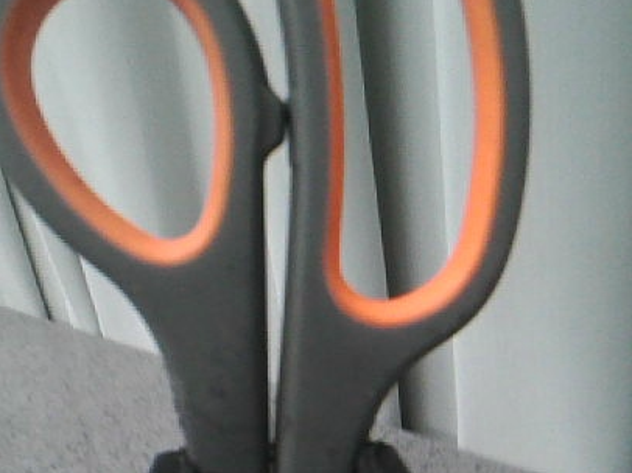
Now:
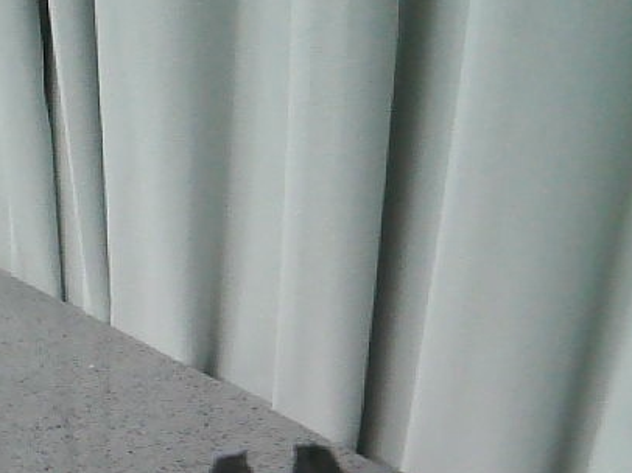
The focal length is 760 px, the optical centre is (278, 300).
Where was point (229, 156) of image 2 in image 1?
[187, 115]
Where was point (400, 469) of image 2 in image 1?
[457, 437]
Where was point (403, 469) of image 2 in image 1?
[461, 437]
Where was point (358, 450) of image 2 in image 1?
[404, 425]
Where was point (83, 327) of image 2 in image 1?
[71, 344]
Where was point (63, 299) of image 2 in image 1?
[47, 318]
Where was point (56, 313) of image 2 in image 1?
[41, 334]
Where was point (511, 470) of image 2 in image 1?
[591, 419]
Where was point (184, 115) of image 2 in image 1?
[123, 78]
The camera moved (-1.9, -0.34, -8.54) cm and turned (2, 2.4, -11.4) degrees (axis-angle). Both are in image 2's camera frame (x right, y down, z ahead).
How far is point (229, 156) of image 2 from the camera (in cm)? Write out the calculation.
Same point in image 1: (187, 115)
Lens distortion: small
Without the rotation = (187, 115) rotated by (-2, -2.4, 11.4) degrees = (191, 124)
Shift in x = 191 - 229 = -38 px
Pixels from centre = 191 - 278 = -87 px
Depth = (focal length × move right - pixels from centre × move ahead) / shift = (760 × (-1.9) - (-87) × (-8.54)) / (-38) = (-1444 - 742.98) / (-38) = -2186.98 / (-38) = 57.6 cm
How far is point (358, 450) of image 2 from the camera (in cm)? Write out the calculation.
Same point in image 1: (404, 425)
Lens distortion: small
Without the rotation = (404, 425) rotated by (-2, -2.4, 11.4) degrees = (343, 471)
Shift in y = 471 - 450 = 21 px
Pixels from centre = 471 - 300 = 171 px
Depth = (focal length × move down - pixels from centre × move ahead) / shift = (760 × (-0.34) - 171 × (-8.54)) / 21 = (-258.4 - (-1460.34)) / 21 = 1201.94 / 21 = 57.2 cm
